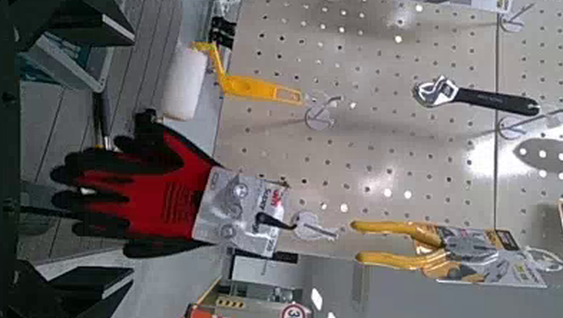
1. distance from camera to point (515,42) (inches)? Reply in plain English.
From the lens, point (515,42) is about 18.5 in away.
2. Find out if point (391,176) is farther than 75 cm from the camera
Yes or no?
No.
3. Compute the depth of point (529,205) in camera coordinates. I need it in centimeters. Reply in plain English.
From the viewpoint of this photo, point (529,205) is 42.5 cm away.
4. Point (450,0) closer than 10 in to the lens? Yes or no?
No.
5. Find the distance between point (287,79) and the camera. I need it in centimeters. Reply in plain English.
The distance between the lens and point (287,79) is 44.1 cm.
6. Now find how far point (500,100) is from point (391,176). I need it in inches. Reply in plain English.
A straight line from point (391,176) to point (500,100) would be 6.1 in long.
